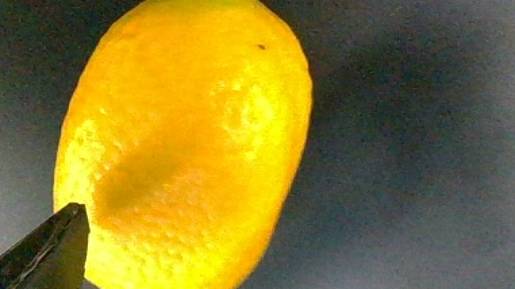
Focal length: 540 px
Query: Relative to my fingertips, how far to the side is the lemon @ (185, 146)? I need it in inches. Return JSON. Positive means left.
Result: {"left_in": 0.9}
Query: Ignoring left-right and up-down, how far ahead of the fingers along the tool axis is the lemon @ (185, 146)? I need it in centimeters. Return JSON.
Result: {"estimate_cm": 1.3}
